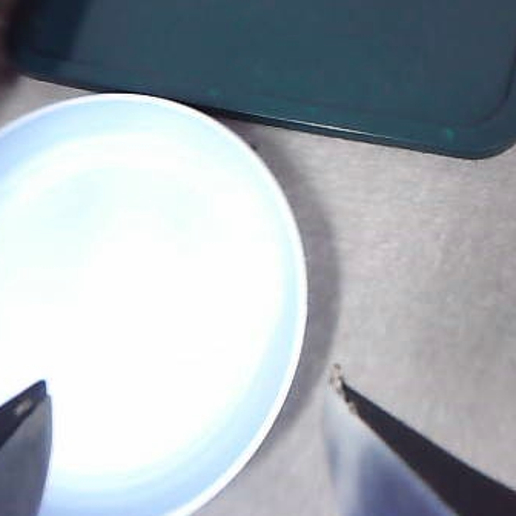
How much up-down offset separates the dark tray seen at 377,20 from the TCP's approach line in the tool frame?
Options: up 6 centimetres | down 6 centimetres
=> up 6 centimetres
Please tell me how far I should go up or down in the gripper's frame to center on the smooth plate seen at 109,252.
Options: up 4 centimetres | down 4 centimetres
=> down 4 centimetres
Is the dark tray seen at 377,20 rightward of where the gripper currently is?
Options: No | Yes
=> Yes
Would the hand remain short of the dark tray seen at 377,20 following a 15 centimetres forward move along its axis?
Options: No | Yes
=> Yes
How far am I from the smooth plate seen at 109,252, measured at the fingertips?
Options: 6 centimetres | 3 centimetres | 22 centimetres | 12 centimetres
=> 22 centimetres
